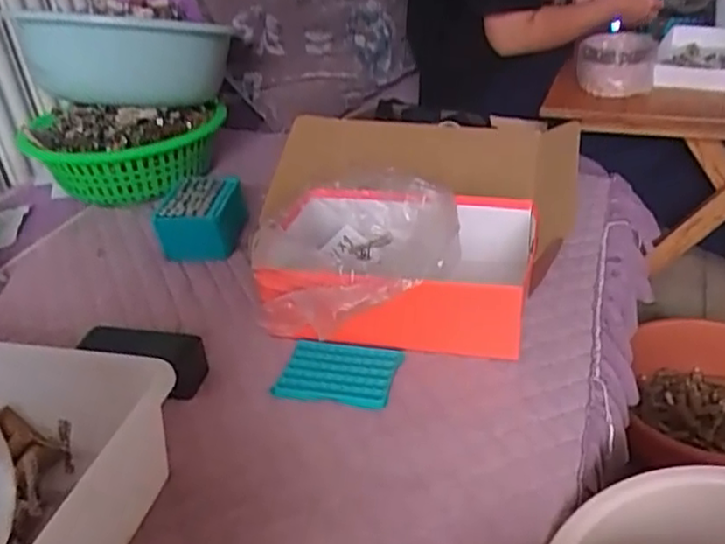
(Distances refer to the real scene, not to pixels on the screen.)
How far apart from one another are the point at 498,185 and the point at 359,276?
1.622 ft

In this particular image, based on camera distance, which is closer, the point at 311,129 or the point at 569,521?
the point at 569,521

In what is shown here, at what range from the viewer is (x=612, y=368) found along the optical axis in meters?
0.790

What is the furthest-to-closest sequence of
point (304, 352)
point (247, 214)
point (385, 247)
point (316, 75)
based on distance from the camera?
1. point (316, 75)
2. point (247, 214)
3. point (385, 247)
4. point (304, 352)

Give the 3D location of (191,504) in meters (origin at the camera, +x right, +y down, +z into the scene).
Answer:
(-0.151, 0.205, 0.620)

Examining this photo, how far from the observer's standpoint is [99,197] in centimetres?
107.8

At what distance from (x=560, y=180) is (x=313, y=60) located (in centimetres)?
56.9

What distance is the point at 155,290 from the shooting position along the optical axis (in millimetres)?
925

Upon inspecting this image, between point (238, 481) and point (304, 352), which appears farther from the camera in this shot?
point (304, 352)

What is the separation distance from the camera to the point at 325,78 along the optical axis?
137.6 cm

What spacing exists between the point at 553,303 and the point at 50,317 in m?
0.625

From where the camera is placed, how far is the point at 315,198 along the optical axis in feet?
2.959

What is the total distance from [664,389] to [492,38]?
0.719 meters

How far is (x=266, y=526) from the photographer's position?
599mm

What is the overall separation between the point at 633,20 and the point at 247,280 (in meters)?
0.787

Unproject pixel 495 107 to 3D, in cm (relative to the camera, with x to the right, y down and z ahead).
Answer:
(27.5, -34.1, 141.8)

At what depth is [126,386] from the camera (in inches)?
24.78

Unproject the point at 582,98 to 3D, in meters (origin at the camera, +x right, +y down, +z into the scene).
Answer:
(0.364, -0.287, 1.123)

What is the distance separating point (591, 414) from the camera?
71.0cm

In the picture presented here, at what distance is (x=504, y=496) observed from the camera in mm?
614

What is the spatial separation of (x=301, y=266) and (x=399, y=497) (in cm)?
26.9

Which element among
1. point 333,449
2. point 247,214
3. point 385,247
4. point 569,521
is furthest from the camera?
point 247,214

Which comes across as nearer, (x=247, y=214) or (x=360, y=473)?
(x=360, y=473)
